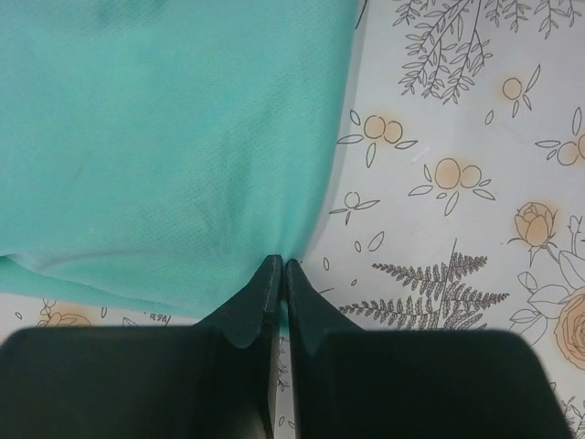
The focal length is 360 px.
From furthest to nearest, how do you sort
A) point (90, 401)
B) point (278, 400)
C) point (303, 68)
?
point (278, 400), point (303, 68), point (90, 401)

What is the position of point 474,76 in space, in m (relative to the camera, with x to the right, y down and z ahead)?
(0.078, -0.060, 0.146)

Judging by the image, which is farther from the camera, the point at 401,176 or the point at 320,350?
the point at 401,176

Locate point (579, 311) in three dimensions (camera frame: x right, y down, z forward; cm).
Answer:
(13.0, 3.9, 15.6)

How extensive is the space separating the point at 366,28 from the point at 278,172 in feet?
0.224

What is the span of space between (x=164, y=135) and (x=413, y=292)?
0.409 ft

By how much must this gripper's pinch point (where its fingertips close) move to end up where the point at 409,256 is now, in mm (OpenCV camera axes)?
(55, -3, 5)

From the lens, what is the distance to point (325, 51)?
0.140m

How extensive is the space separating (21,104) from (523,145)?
0.683 ft

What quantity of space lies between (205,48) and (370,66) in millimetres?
67

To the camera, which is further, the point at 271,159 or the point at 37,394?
the point at 271,159

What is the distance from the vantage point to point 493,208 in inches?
5.97

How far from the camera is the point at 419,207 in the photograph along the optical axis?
0.152 m

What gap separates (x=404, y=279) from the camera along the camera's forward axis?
156mm

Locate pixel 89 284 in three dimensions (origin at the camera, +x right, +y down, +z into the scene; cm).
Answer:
(-8.4, 2.6, 15.2)

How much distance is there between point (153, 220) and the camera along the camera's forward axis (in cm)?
14.7

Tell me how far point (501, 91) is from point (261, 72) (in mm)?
99

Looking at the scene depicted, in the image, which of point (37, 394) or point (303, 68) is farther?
point (303, 68)

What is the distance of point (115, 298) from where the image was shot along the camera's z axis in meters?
0.157

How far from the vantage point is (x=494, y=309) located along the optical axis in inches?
6.17

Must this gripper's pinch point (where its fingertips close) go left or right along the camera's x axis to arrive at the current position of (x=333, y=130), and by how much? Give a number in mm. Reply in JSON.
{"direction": "right", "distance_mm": 21}

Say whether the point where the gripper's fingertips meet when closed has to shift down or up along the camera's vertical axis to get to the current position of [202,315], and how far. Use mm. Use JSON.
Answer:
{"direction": "down", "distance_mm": 23}

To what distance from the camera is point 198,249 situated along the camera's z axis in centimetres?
15.0

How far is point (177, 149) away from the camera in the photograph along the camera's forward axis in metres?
0.146

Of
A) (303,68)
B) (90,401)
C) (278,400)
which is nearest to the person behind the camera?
(90,401)

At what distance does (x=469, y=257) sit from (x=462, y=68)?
0.079m

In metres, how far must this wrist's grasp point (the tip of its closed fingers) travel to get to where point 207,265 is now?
0.031
